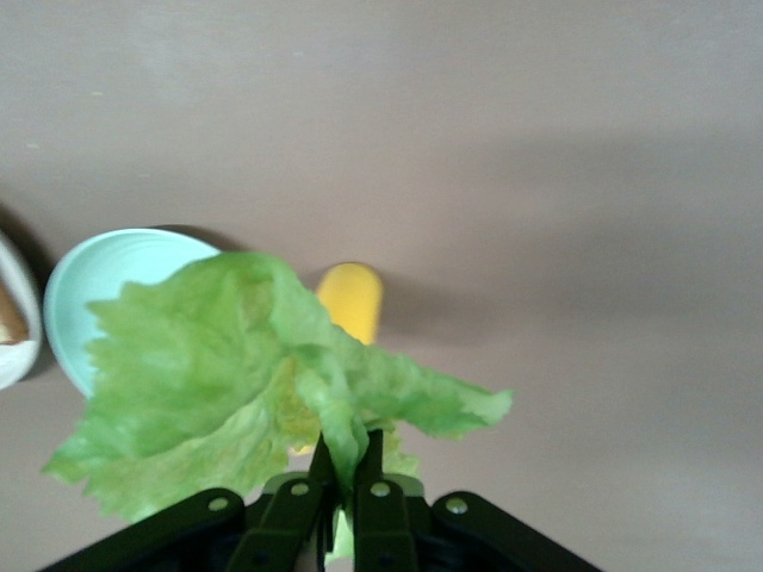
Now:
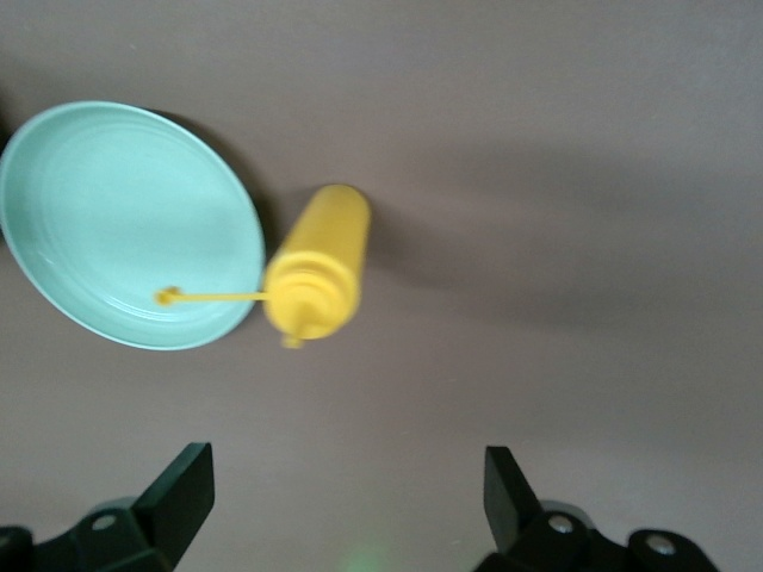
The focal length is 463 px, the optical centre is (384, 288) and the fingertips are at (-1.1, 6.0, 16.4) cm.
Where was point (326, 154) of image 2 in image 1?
[330, 237]
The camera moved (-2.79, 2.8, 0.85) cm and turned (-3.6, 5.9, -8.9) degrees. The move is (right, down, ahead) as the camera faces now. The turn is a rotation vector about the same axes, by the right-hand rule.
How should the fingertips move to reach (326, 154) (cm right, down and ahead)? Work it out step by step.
Same point in image 1: (330, 237)
Lens distortion: small
Corrected for the turn = (330, 237) rotated by (3.6, -5.9, 8.9) degrees = (291, 195)
Shift in y = 195 − 154 = 41 px
Pixels from centre = 195 − 288 = -93 px
Depth = (focal length × move down − pixels from centre × move ahead) ÷ shift = (463 × 2.8 − (-93) × 0.85) ÷ 41 = (1296.4 − (-79.05)) ÷ 41 = 1375.45 ÷ 41 = 33.5 cm
Right of the camera = (x − centre x) × depth ÷ focal length = (326 − 384) × 33.5 ÷ 463 = -4.2 cm
Down from the camera = (y − centre y) × depth ÷ focal length = (154 − 288) × 33.5 ÷ 463 = -9.7 cm
Offset = (right, down, depth) − fingertips = (-4.2, -9.7, 33.5) − (-1.1, 6.0, 16.4) = (-3.1, -15.7, 17.1) cm
Would the fingertips close on that exact spot? no
